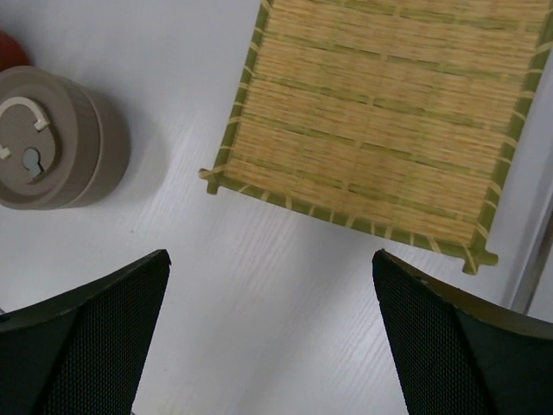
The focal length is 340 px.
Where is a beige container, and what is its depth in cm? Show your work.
Pixel: (64, 137)
Edge pixels: (64, 79), (64, 207)
Apparent size = 207 - 79 = 128 px
Physical size: about 10.4 cm
Distance = focal length * physical size / apparent size = 340 * 10.4 / 128 = 27.6 cm
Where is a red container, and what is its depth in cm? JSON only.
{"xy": [12, 54], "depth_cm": 32.1}
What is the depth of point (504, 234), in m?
0.240
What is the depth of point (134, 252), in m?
0.320
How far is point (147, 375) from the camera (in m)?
0.321
